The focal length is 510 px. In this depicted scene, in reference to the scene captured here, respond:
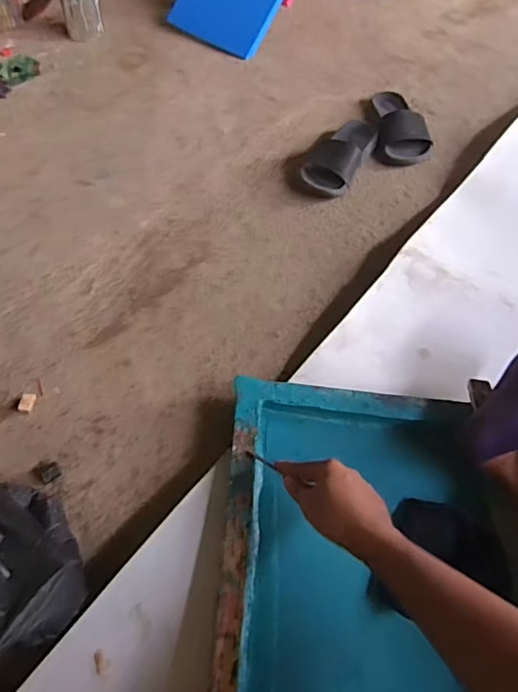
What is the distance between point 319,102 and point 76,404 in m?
0.930

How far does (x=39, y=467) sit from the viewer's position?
68.9 centimetres

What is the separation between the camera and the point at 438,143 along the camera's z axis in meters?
1.116

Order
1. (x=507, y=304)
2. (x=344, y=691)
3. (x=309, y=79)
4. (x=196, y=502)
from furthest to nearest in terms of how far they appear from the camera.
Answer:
(x=309, y=79) → (x=507, y=304) → (x=196, y=502) → (x=344, y=691)

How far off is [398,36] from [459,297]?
3.151ft

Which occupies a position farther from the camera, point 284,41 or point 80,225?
point 284,41

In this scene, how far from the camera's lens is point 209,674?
543 mm

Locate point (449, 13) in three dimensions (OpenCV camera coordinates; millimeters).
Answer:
(549, -967, 1476)

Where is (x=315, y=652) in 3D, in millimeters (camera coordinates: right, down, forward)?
(58, 327, 580)

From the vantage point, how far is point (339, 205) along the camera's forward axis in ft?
3.312

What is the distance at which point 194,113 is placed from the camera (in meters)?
1.159

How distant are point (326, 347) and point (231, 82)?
80.5cm

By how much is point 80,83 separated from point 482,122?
939 mm

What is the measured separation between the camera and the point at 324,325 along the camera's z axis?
32.67 inches

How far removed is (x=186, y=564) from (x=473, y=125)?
1.053 m

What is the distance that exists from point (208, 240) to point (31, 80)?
70.7 centimetres

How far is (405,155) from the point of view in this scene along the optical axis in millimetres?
1093

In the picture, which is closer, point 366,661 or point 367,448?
point 366,661

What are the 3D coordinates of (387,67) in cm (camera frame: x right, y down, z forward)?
(33.0, -72.3, 131.2)

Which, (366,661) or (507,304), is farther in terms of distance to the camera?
(507,304)

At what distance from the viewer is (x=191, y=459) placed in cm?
72.3

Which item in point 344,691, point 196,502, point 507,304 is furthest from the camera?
point 507,304

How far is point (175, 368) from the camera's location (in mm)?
796
